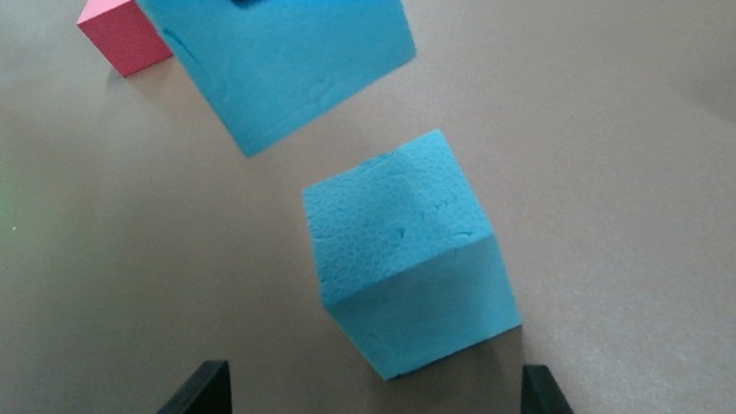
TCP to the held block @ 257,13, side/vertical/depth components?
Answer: 1.0 inches to the left, 4.2 inches up and 1.6 inches back, gripper frame.
